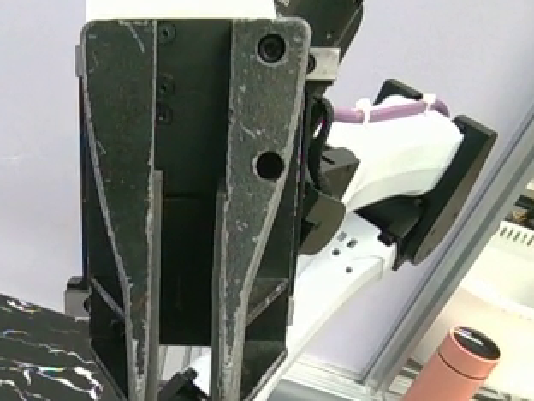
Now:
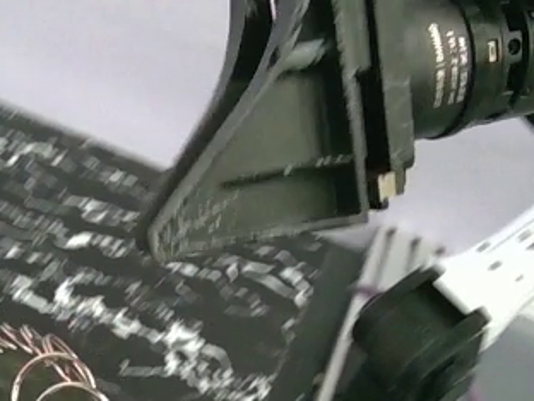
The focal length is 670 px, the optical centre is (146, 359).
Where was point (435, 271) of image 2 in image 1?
[191, 373]
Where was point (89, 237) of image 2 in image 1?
out of view
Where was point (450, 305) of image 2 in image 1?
[213, 399]
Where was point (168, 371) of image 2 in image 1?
out of view
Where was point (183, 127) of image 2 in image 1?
out of view
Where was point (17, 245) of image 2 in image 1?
out of view
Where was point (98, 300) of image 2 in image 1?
out of view
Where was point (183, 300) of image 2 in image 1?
out of view
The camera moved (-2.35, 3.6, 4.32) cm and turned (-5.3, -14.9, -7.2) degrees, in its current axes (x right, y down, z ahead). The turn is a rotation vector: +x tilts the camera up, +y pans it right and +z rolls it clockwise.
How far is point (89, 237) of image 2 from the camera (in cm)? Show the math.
In image 1: out of view, so can't triangulate
Depth by eye ≈ 68.3 cm
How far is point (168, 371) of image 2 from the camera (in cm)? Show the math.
In image 1: out of view, so can't triangulate
Depth by eye ≈ 58.2 cm
